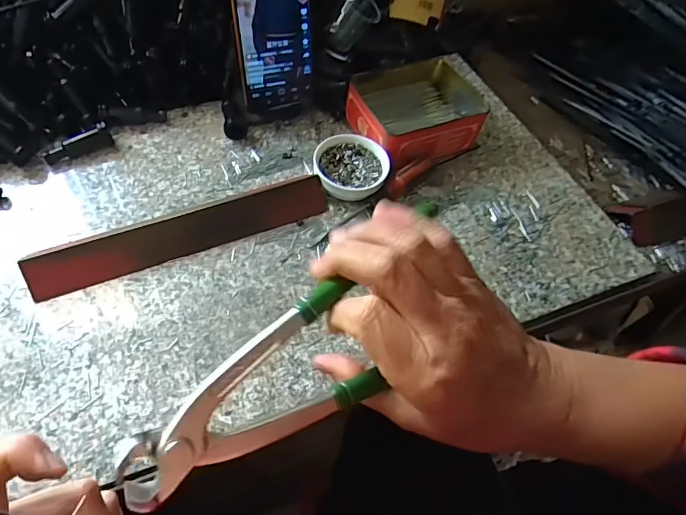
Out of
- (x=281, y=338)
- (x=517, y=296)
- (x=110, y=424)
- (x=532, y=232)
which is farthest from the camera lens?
(x=532, y=232)

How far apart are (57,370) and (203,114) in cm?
30.4

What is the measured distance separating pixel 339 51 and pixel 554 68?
1.025 feet

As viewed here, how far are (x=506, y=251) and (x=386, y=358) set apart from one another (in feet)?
0.917

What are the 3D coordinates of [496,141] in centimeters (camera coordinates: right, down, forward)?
(17.0, -13.0, 53.0)

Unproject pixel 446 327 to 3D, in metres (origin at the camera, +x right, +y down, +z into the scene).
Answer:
(0.045, 0.031, 0.205)

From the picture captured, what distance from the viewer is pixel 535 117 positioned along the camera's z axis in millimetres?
630

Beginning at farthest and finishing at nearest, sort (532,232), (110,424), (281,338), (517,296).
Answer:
(532,232) > (517,296) > (110,424) > (281,338)

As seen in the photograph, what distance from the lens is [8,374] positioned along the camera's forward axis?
31.6cm

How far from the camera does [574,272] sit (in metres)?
0.442

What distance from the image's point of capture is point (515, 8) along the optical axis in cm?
70.7

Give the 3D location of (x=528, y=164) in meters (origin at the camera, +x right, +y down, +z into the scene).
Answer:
(0.199, -0.100, 0.515)

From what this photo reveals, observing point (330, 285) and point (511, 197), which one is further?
point (511, 197)

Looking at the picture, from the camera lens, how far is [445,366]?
0.200 m

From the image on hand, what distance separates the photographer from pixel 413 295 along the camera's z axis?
0.202 m

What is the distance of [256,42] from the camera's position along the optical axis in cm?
44.1

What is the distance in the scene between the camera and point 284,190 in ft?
1.369

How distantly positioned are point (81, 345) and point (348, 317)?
244mm

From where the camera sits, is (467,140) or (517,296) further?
(467,140)

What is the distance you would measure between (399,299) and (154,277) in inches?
9.94

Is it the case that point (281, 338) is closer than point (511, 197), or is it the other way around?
point (281, 338)

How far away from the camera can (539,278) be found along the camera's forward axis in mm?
431

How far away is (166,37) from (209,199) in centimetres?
19.0
